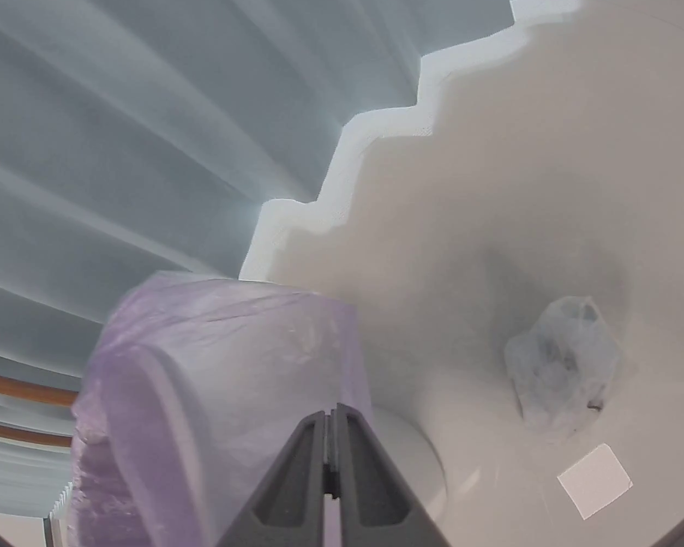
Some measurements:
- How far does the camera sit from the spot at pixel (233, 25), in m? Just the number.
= 0.263
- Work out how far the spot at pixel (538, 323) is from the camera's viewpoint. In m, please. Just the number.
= 0.193
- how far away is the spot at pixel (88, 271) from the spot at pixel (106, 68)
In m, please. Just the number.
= 0.305
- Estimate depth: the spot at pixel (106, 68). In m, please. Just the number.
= 0.210
